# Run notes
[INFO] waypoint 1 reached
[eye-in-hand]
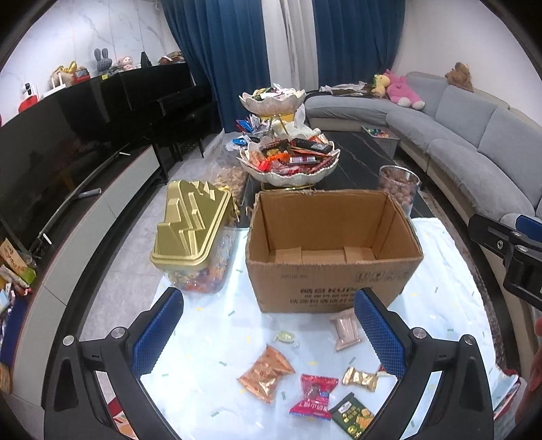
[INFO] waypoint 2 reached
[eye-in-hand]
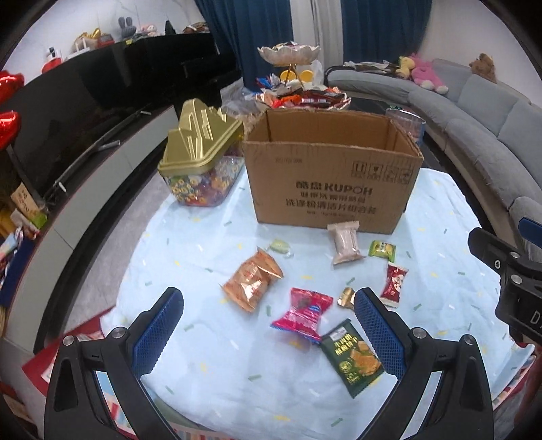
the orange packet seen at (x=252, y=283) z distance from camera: 25.1 cm.
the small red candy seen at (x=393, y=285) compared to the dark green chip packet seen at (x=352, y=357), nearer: The dark green chip packet.
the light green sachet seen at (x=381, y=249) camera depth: 27.7 cm.
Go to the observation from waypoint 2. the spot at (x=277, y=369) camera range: 20.4 cm.
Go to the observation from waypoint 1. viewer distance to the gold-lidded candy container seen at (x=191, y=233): 32.8 cm.
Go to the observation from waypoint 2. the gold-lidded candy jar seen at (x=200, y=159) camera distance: 32.7 cm.
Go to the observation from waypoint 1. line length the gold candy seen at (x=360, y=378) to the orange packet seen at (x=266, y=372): 14.4 cm.
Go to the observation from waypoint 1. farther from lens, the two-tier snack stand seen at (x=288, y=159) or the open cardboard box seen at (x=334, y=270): The two-tier snack stand.
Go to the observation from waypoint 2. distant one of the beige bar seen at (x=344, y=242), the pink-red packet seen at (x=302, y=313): The beige bar.
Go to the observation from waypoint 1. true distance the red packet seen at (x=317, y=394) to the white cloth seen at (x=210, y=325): 21.7 cm.
